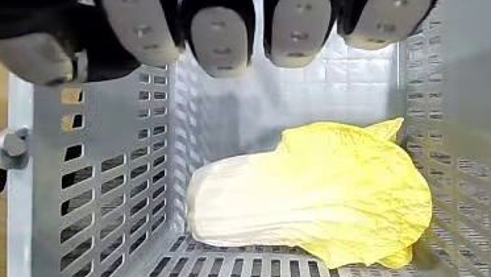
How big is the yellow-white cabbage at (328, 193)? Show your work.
Actual size ≈ 18.3 cm
Edges: (187, 193), (431, 193)
Apparent size = 431 - 187 = 244 px
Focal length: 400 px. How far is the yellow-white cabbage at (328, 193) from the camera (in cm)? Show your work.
Distance = focal length * actual size / apparent size = 400 * 18.3 / 244 = 30.0 cm
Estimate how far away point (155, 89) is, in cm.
34.7
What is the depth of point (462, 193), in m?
0.26
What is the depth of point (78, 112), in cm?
23.1
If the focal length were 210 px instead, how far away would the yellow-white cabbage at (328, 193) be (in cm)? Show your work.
Distance = focal length * actual size / apparent size = 210 * 18.3 / 244 = 15.8 cm
